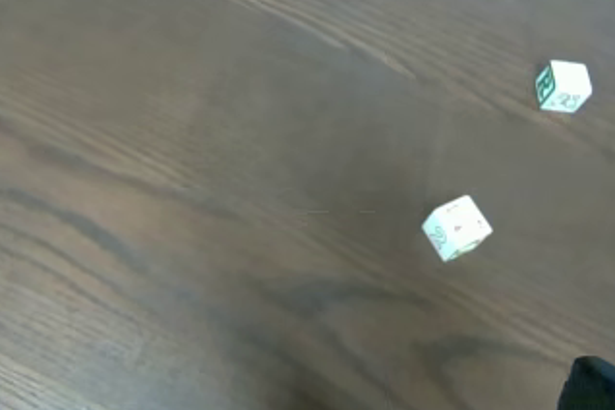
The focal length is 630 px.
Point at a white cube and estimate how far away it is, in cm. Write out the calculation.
Position in the image: (457, 229)
Edge pixels: (433, 242), (480, 211)
Apparent size = √((480 − 433)² + (242 − 211)²) = 56 px
True size ≈ 3.8 cm
Depth = focal length × true size ÷ apparent size = 630 × 3.8 ÷ 56 = 42.8 cm
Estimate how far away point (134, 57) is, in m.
0.500
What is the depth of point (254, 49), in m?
0.518
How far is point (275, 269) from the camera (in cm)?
42.5
